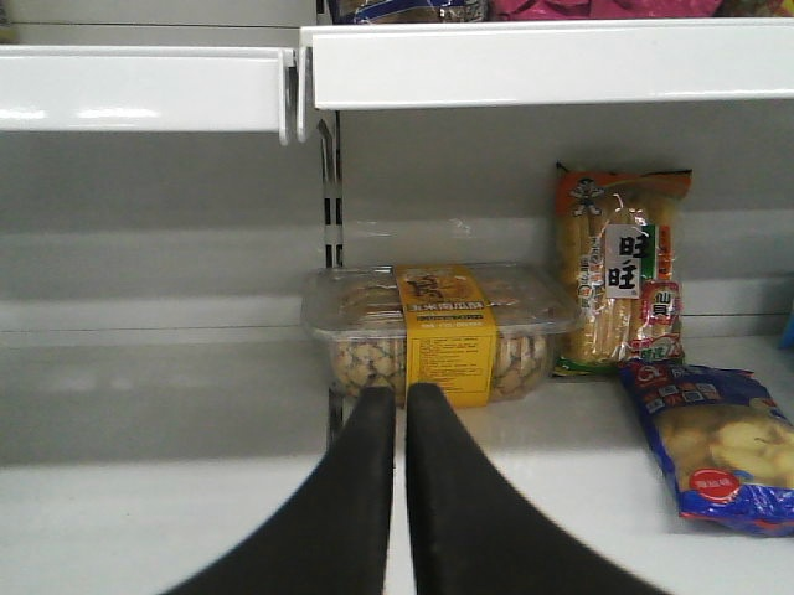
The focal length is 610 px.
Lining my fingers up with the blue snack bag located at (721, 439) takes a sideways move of nine inches right.
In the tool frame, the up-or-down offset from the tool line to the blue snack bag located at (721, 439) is eight inches down.
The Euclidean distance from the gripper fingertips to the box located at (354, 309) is sixteen inches.
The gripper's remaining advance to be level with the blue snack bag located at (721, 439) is ten inches.
